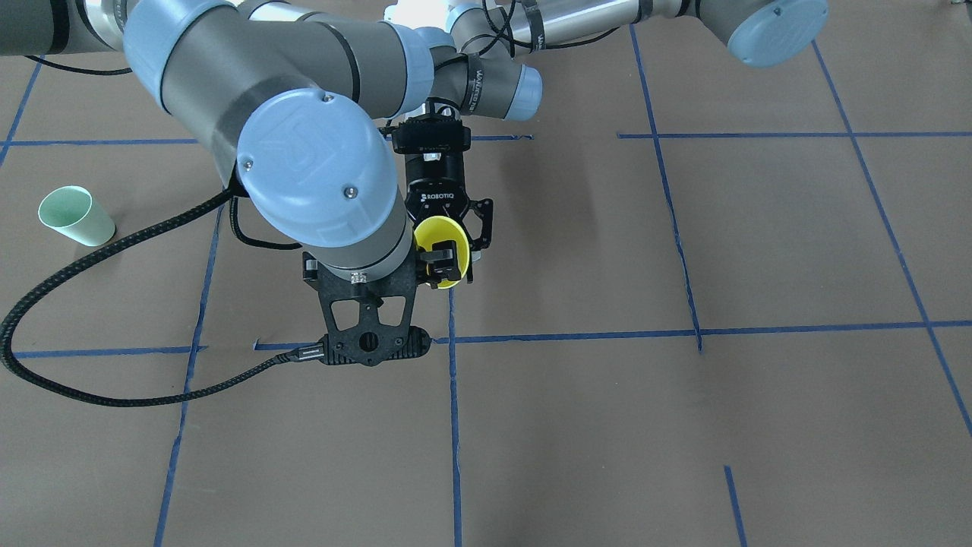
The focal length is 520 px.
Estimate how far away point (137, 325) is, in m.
0.818
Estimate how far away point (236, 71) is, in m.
0.294
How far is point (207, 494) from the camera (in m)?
0.729
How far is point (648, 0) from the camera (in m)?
0.788
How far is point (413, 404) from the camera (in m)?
0.790
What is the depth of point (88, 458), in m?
0.747
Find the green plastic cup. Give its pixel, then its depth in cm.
(71, 210), 85.5 cm
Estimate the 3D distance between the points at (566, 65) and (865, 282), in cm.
68.8
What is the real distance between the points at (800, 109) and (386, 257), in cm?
105.2
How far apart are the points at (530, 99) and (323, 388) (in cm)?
52.1
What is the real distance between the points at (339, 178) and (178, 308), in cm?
72.1
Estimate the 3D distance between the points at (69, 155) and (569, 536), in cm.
106.3
